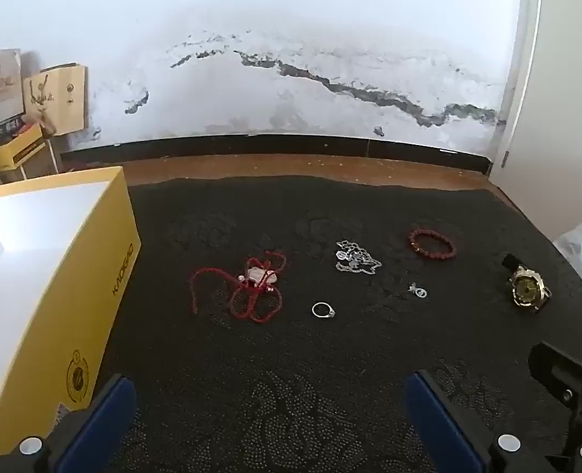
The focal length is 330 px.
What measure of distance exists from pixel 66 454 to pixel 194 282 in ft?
0.952

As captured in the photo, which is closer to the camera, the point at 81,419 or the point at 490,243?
the point at 81,419

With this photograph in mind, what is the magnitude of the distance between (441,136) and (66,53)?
6.681ft

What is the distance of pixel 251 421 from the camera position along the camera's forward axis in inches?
8.90

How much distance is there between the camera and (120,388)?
90mm

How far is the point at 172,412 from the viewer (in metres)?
0.224

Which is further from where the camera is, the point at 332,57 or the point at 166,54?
the point at 332,57

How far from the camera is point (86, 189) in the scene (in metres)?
0.319

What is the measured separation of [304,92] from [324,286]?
140.4 centimetres

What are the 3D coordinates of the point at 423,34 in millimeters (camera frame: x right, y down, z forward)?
(678, -1042, 1361)

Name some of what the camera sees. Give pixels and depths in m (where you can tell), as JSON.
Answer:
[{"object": "red cord necklace", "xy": [249, 290]}, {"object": "red bead bracelet", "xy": [431, 244]}, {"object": "gold-faced watch", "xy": [528, 290], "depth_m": 0.331}, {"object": "silver ring", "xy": [323, 310]}, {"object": "silver chain", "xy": [356, 257]}, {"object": "black patterned cloth", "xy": [265, 444], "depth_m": 0.212}]

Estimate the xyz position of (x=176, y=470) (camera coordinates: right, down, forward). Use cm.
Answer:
(-8.2, 16.8, 18.6)

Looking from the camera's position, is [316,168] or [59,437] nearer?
[59,437]

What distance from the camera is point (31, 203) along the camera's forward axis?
0.319 m

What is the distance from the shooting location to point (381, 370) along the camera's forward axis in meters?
0.271

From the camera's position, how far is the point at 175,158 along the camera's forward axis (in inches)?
64.05

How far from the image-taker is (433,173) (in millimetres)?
1714

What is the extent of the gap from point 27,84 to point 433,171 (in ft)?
7.174
